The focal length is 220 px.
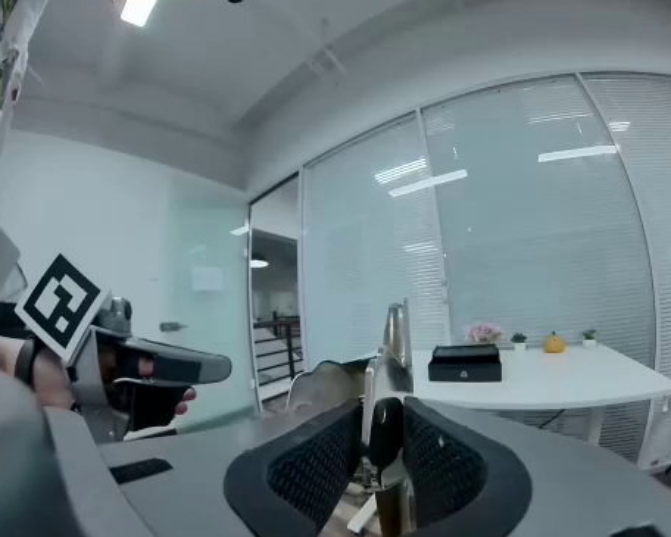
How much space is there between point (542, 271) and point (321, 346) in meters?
1.460

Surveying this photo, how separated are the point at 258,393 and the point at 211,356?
2.534 m

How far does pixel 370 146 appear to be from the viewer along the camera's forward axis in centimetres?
153.7

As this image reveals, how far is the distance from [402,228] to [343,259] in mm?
470

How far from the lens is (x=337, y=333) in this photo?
1.500m

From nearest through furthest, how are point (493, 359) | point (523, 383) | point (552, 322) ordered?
point (523, 383) → point (493, 359) → point (552, 322)

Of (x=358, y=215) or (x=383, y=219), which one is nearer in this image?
(x=383, y=219)

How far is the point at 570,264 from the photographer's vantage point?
66.5 centimetres

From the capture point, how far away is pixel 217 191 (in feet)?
7.662

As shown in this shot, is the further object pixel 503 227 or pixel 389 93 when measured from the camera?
pixel 389 93

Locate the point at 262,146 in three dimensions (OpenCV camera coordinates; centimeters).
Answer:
(-91.0, -147.4, 256.2)

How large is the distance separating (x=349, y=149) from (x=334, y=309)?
1238 millimetres

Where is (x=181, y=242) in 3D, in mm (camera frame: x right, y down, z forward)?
(-1451, -267, 1961)

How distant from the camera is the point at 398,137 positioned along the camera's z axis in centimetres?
138.6

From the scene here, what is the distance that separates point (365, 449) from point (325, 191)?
71.92 inches

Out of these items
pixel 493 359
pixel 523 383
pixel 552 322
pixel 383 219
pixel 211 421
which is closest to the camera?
pixel 523 383

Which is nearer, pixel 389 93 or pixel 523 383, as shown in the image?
pixel 523 383

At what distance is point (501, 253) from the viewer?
89.3 centimetres

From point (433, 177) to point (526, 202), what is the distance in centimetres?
53.6

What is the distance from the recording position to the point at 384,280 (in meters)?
1.311

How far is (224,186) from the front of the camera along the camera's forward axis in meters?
2.404

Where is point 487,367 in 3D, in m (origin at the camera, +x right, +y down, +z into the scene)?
(0.445, 0.290, 0.520)

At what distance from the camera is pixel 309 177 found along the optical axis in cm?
193.6
